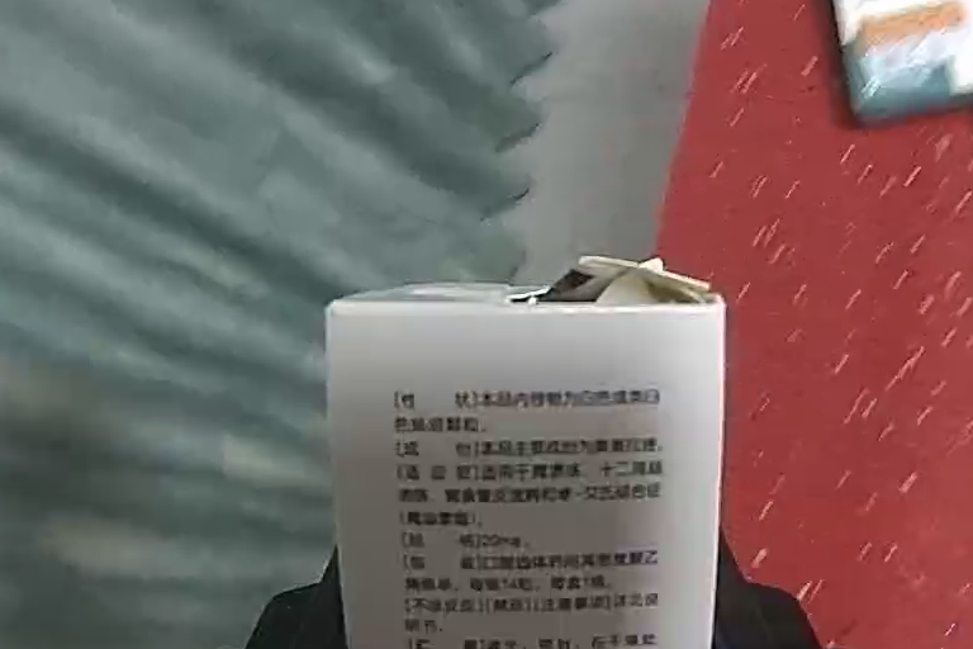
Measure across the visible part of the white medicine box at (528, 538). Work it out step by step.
Physical span ≈ 4.6 cm
Opposite edges: (336, 544), (719, 534)
Apparent span = √((719 - 336)² + (544 - 534)²) = 383 px
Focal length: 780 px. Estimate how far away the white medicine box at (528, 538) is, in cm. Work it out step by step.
Distance from the camera = focal length · physical span / apparent span = 780 · 4.6 / 383 = 9.4 cm
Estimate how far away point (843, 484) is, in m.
0.294
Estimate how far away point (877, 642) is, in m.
0.266
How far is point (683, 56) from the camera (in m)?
1.090
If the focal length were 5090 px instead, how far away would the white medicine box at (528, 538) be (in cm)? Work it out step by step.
Distance from the camera = focal length · physical span / apparent span = 5090 · 4.6 / 383 = 61.1 cm
